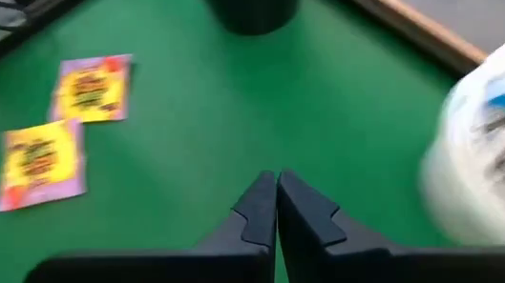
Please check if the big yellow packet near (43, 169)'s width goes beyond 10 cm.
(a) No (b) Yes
a
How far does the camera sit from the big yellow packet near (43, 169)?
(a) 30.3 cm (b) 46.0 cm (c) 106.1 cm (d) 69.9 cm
a
